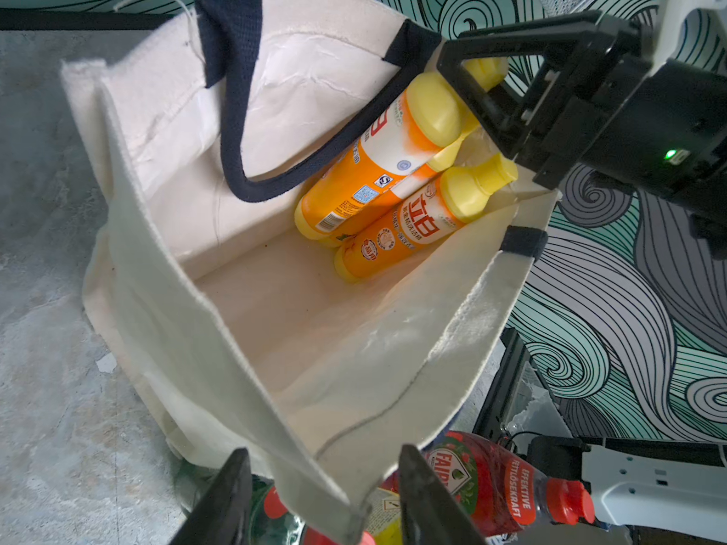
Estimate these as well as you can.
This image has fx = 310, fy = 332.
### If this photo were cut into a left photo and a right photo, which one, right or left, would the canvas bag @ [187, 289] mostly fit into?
left

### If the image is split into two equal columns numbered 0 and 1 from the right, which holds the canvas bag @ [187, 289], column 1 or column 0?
column 1

